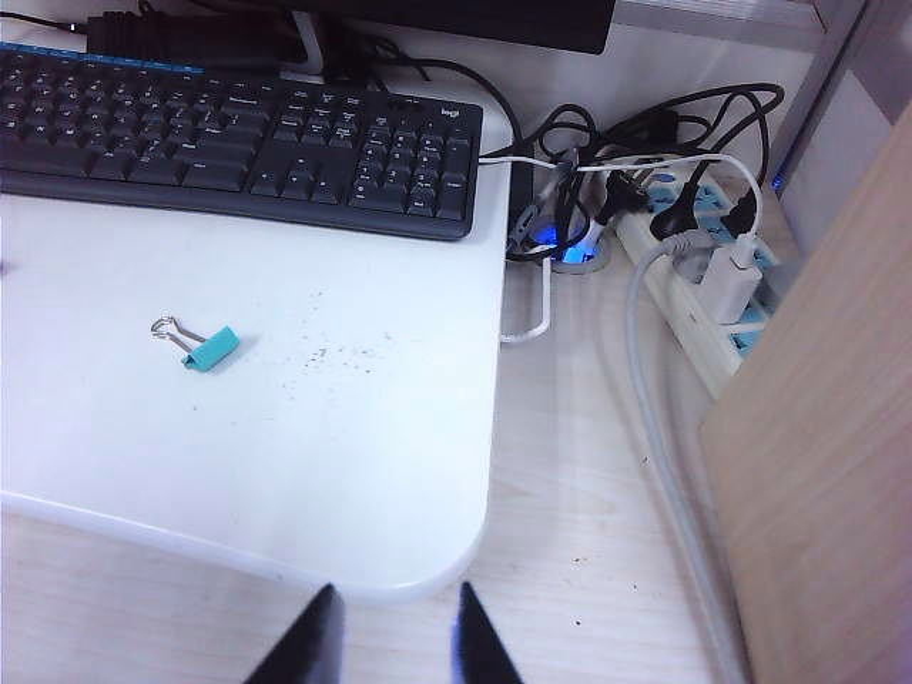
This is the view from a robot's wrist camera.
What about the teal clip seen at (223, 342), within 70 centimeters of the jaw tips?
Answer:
Yes.
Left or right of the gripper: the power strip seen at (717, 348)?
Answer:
Right.
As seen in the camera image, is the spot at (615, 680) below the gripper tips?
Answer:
Yes.
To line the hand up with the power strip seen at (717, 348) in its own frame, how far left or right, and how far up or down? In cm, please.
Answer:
17.0 centimeters to the right / 14.8 centimeters down.
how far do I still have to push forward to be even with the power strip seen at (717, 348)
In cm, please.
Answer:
30.6 centimeters.
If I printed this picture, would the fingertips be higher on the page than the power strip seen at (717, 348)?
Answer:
No.
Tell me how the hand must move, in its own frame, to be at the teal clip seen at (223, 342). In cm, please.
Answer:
12.2 centimeters to the left / 9.7 centimeters down / 22.4 centimeters forward.
